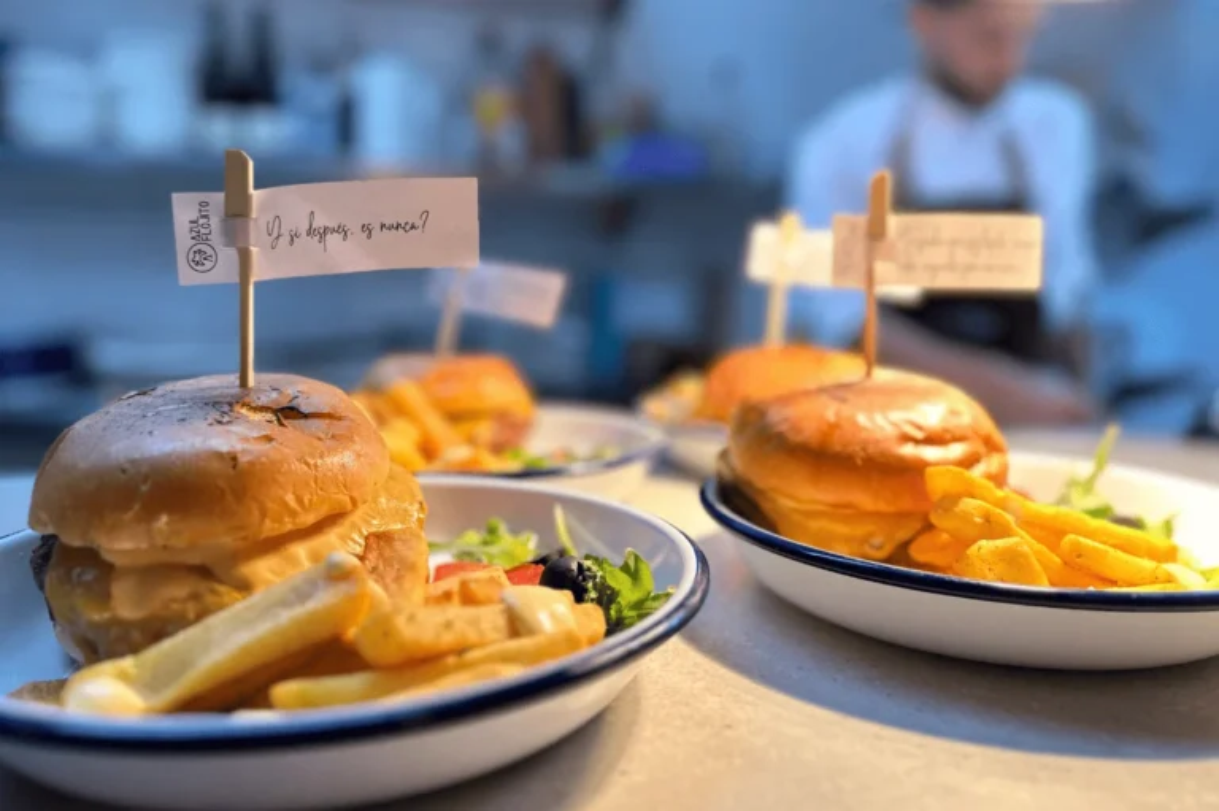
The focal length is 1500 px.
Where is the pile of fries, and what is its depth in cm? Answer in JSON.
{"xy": [340, 645], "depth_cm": 40.9}
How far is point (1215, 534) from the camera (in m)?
0.591
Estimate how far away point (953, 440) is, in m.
0.553
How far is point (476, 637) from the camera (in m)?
0.401
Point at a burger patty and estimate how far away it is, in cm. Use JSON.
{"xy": [129, 635], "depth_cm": 41.4}
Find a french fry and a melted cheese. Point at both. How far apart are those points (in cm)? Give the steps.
French fry: pixel (421, 673), depth ≈ 39.4 cm
Melted cheese: pixel (261, 559), depth ≈ 42.8 cm
Difference in the image plane ≈ 5.7 cm
Depth difference = 42.8 − 39.4 = 3.4 cm
Total distance = √(difference in the image plane² + depth difference²) = √(5.7² + 3.4²) = 6.6 cm
